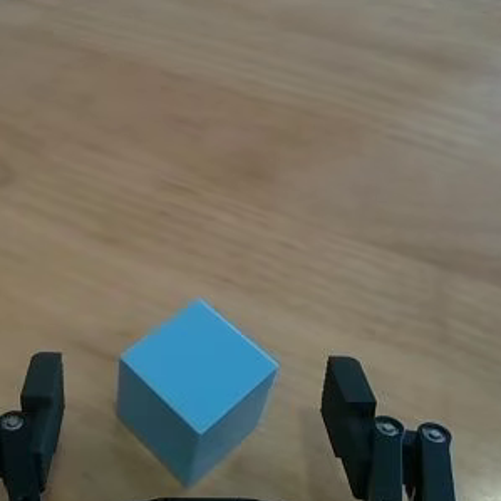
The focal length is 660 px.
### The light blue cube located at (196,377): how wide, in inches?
The span of the light blue cube located at (196,377) from edge to edge is 1.6 in.

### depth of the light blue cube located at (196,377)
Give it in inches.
The z-distance from the camera to the light blue cube located at (196,377) is 6.6 in.

